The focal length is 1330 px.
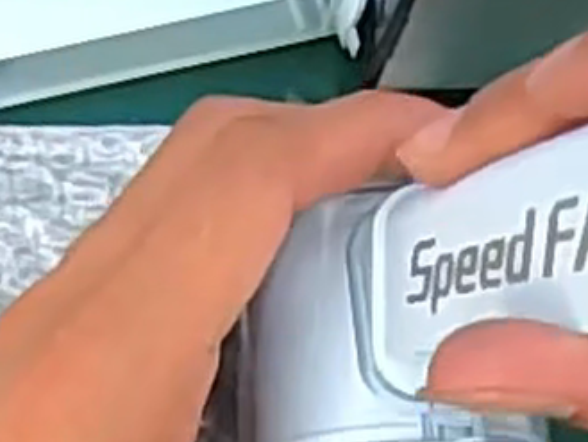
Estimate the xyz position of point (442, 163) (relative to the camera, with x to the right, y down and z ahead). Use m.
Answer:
(0.024, -0.009, 0.217)

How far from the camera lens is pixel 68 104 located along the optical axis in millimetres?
320

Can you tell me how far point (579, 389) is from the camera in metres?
0.18

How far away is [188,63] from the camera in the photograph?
324 mm

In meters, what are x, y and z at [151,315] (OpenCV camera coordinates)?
(-0.023, 0.015, 0.216)

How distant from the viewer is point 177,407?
21.6cm

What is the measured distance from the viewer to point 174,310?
0.22 m

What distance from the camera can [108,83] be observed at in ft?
1.05

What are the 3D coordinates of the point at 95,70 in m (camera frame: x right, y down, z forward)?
(-0.048, -0.036, 0.317)

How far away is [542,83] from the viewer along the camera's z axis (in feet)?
0.64

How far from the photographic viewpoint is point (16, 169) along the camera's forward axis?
30.5 cm

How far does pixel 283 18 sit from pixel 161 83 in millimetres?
34

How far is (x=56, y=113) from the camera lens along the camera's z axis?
32.0 cm
